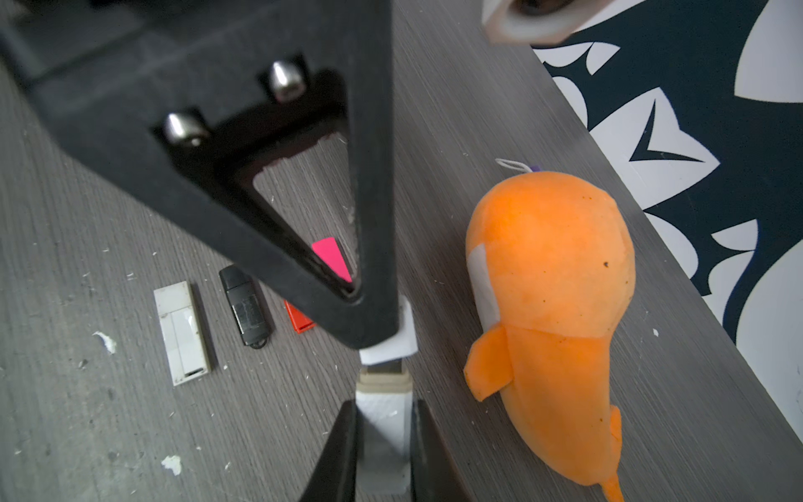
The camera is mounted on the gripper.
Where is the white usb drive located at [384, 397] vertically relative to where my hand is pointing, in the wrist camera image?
up by 0.5 inches
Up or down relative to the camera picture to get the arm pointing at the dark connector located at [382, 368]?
up
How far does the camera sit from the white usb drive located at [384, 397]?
3.4 inches
